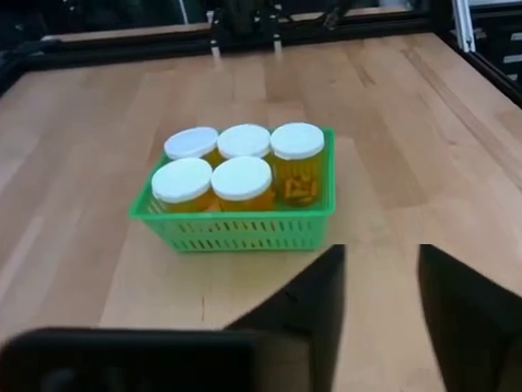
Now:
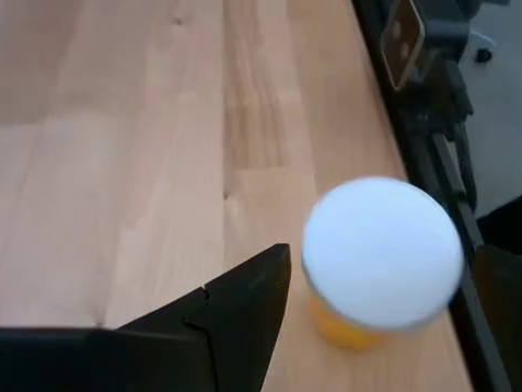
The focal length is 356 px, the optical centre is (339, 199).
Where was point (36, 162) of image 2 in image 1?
[444, 222]
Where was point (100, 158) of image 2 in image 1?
[473, 217]
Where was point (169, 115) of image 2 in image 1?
[490, 193]
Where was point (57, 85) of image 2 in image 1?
[420, 183]
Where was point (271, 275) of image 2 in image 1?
on the gripper
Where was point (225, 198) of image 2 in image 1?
out of view
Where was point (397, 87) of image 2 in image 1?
out of view
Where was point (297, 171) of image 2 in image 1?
out of view
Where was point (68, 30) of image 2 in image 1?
[401, 154]
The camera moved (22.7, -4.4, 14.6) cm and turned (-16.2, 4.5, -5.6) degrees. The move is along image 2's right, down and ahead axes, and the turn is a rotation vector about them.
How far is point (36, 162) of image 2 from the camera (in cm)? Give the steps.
Match in image 1: (444, 222)
Lens distortion: small
Corrected for the turn = (444, 222) rotated by (16.2, -4.5, 5.6) degrees = (418, 130)
Parallax in x = 418 − 36 = 382 px
Pixels from centre = 418 − 339 = 79 px
Depth = (focal length × move right − pixels from centre × move ahead) ÷ parallax = (356 × 22.7 − 79 × 14.6) ÷ 382 = (8081.2 − 1153.4) ÷ 382 = 6927.8 ÷ 382 = 18.1 cm
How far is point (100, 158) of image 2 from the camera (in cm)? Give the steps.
Match in image 1: (473, 217)
Lens distortion: small
Corrected for the turn = (473, 217) rotated by (16.2, -4.5, 5.6) degrees = (447, 128)
Parallax in x = 447 − 100 = 347 px
Pixels from centre = 447 − 339 = 108 px
Depth = (focal length × move right − pixels from centre × move ahead) ÷ parallax = (356 × 22.7 − 108 × 14.6) ÷ 347 = (8081.2 − 1576.8) ÷ 347 = 6504.4 ÷ 347 = 18.7 cm
